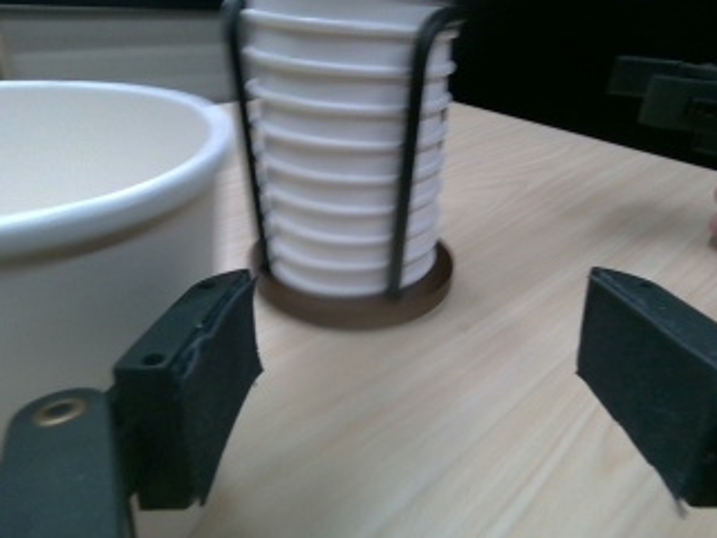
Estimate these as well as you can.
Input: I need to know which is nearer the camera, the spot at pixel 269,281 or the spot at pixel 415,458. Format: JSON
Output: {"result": "spot at pixel 415,458"}
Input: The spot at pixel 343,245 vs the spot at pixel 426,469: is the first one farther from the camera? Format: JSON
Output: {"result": true}
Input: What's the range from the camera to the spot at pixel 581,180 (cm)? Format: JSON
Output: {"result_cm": 41.7}
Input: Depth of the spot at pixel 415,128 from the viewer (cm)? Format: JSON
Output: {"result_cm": 18.3}
